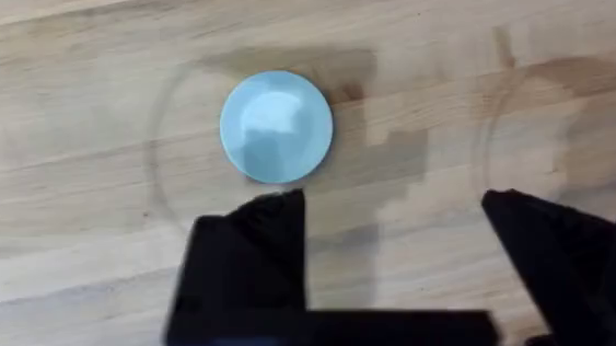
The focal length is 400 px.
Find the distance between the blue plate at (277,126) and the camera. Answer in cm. 41.2
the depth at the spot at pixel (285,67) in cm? 40.6
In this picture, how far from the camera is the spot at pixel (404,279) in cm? 45.7
